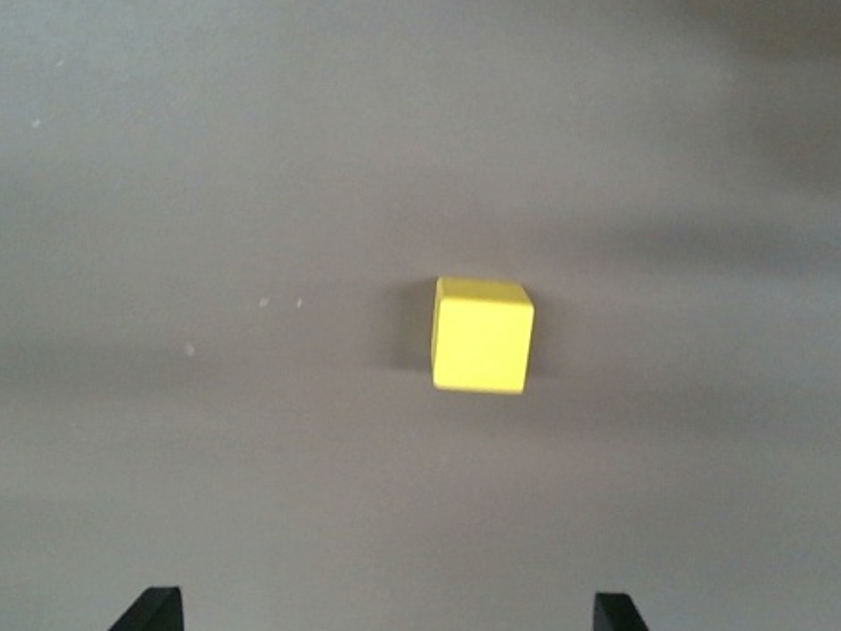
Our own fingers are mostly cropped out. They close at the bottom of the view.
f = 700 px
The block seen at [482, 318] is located 22.4 cm from the end effector's fingertips.
